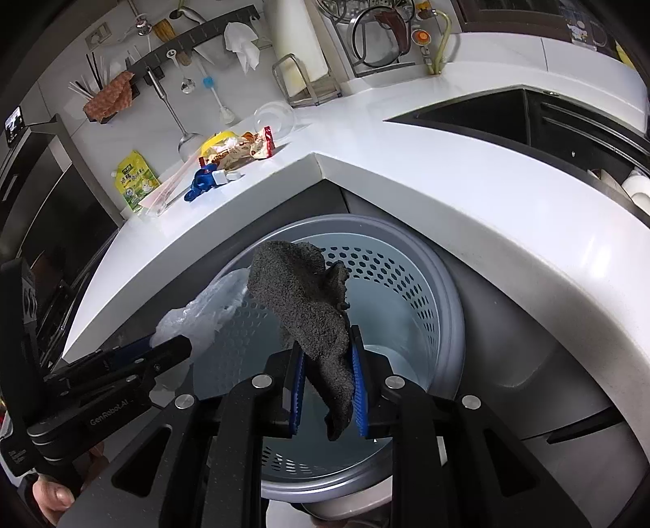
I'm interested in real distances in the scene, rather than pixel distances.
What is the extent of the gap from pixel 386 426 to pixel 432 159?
6.56 inches

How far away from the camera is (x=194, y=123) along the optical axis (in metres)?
0.58

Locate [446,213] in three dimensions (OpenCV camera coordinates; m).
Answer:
(0.065, -0.035, 0.122)

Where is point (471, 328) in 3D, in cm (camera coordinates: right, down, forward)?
(11.4, 4.0, 17.0)

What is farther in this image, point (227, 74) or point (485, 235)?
point (227, 74)

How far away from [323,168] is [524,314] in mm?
231

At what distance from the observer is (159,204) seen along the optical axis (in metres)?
0.37

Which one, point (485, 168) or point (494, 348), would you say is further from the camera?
point (494, 348)

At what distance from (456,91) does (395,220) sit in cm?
31.5

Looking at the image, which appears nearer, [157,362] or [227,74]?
[157,362]

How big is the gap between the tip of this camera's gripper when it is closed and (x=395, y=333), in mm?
223

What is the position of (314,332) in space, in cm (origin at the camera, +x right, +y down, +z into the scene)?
(-0.5, 2.4, 10.7)

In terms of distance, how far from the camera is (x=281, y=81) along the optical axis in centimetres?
58.8

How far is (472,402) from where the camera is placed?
0.207 ft

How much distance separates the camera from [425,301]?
20.6 cm

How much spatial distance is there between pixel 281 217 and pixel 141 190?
0.63 m

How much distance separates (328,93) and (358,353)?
2.140ft

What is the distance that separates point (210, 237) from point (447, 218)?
0.23m

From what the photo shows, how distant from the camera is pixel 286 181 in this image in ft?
0.83

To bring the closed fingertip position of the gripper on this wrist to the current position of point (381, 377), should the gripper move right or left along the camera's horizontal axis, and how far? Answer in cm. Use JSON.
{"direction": "right", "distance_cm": 1.8}

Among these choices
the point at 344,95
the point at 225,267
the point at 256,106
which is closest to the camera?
the point at 225,267

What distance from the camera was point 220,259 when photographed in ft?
0.91

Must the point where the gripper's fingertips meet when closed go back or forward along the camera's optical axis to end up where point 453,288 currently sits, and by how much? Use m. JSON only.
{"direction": "forward", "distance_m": 0.026}

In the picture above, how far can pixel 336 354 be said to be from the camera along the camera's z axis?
0.10m

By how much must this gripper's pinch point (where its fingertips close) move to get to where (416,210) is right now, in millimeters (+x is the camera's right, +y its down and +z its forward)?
(57, -79, 20)

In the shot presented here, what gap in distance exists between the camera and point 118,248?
0.40 m

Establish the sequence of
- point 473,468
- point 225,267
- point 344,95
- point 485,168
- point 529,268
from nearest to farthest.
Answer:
1. point 473,468
2. point 529,268
3. point 485,168
4. point 225,267
5. point 344,95
